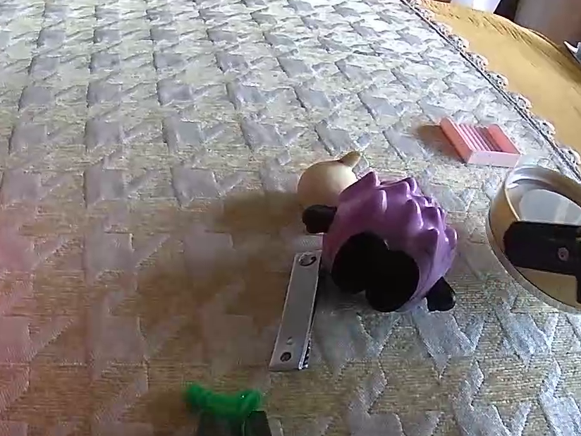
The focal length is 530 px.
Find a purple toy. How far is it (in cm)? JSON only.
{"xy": [391, 240], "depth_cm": 18.3}
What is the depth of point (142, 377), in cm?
18.3
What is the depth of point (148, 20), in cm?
37.7
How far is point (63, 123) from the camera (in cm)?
27.8
